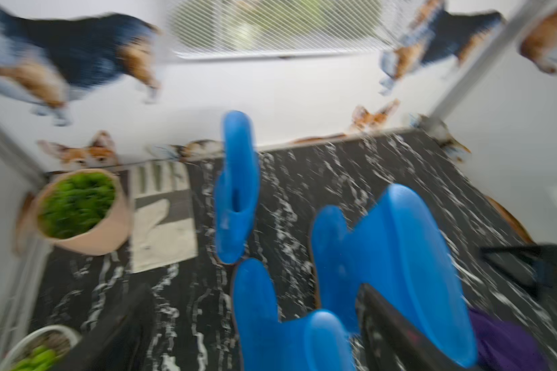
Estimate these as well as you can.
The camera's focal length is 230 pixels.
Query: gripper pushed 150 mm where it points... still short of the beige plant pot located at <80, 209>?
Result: Yep
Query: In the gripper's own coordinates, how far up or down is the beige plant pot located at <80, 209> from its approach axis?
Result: 151 mm down
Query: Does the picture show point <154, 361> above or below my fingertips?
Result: Below
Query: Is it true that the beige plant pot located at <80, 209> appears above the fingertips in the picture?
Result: Yep
